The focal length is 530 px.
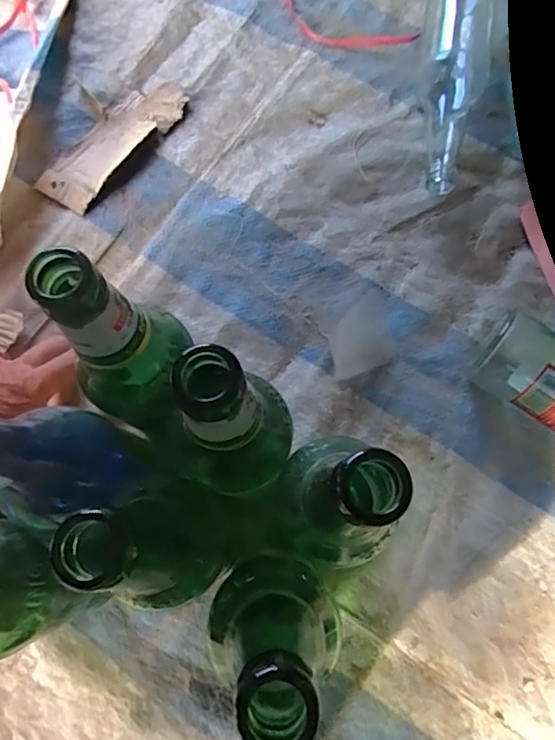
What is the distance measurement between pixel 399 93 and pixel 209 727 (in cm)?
60.3

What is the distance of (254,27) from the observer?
574 mm

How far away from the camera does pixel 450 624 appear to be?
407 millimetres

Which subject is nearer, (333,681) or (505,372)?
(333,681)

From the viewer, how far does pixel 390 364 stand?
1.528 ft

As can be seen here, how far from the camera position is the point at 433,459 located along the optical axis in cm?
44.3

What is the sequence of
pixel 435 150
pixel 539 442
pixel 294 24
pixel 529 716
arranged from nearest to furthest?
pixel 529 716 → pixel 539 442 → pixel 435 150 → pixel 294 24

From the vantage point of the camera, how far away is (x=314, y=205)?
0.51 m

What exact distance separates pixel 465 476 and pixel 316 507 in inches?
9.03

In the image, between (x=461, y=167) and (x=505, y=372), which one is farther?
(x=461, y=167)

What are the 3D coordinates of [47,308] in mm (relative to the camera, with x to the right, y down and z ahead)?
(-86, -23, 197)

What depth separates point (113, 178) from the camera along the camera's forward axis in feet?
1.66

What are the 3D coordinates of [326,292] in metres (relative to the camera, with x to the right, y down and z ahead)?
(0.045, -0.072, 0.485)

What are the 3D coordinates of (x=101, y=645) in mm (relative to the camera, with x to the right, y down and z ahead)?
(-132, 207, 405)

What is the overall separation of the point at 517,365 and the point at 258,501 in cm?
29.6

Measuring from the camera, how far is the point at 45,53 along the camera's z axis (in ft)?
1.79

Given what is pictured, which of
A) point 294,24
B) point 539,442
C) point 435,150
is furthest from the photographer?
point 294,24

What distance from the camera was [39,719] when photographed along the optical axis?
39.6 cm

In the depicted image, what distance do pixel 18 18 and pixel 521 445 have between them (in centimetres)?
68.6

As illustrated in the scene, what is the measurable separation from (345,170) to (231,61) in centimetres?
18.4

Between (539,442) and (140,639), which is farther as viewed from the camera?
(539,442)

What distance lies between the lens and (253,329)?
0.47m

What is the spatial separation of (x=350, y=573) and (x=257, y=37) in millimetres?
553
